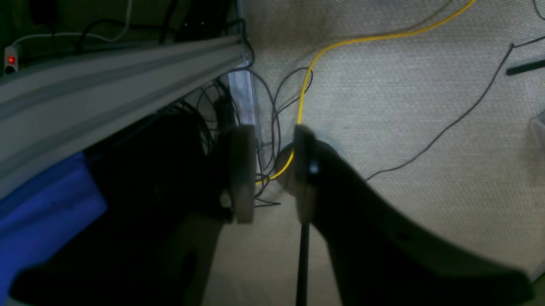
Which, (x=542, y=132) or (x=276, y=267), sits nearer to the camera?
(x=542, y=132)

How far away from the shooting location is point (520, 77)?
1.742 ft

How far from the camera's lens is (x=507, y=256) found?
0.800m

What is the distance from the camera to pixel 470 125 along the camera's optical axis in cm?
60.2

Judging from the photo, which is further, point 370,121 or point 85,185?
point 370,121

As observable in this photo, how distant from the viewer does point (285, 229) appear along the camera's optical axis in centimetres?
91.0

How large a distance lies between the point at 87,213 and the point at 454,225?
96.8 centimetres

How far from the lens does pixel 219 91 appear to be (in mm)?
659

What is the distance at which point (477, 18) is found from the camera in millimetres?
489

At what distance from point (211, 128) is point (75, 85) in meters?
0.547

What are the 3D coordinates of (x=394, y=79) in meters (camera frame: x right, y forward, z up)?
(0.301, 0.576, 0.183)

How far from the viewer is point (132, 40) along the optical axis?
2.210 feet

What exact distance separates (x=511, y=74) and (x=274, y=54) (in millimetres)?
553

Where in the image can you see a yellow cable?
(323, 51)

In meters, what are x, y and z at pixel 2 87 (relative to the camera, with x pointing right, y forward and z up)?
(-0.164, 0.138, 0.040)

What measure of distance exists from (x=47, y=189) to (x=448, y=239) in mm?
1031

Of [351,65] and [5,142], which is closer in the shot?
[5,142]

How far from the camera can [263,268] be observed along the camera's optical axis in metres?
1.063
